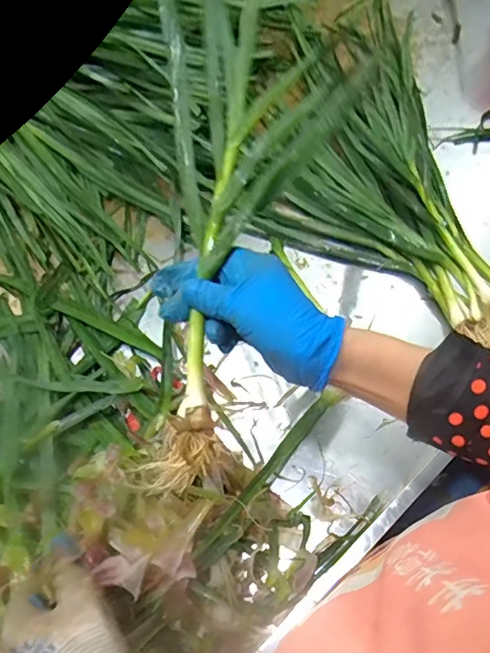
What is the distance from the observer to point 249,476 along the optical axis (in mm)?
568

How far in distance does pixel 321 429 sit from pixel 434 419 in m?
0.259

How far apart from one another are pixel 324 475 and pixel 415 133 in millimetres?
466

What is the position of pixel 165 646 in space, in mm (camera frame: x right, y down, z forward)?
(-87, 332, 467)

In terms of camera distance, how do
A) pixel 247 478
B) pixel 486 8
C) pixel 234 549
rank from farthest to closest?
pixel 486 8 → pixel 247 478 → pixel 234 549

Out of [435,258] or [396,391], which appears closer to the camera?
[396,391]

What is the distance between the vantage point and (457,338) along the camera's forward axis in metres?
0.359

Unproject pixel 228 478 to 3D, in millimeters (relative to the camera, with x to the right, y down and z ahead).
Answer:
(-20, 178, 559)

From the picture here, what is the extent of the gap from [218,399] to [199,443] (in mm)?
236

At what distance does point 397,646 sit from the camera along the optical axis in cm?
18.8

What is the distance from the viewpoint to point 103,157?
2.558ft

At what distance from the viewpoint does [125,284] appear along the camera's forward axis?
0.742m

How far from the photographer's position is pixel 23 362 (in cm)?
68.0

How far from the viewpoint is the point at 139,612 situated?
46.2cm

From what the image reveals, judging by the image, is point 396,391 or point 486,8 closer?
point 396,391

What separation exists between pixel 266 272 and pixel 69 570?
11.03 inches

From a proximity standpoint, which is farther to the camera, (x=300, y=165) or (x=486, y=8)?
(x=486, y=8)

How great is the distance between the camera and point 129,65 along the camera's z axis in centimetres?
79.2

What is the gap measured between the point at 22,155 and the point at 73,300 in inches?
8.59

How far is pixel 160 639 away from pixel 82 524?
0.474ft

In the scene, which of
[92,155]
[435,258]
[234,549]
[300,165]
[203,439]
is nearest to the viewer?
[203,439]

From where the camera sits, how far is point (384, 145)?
0.718m

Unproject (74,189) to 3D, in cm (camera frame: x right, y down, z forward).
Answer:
(-20.3, -14.9, 75.5)
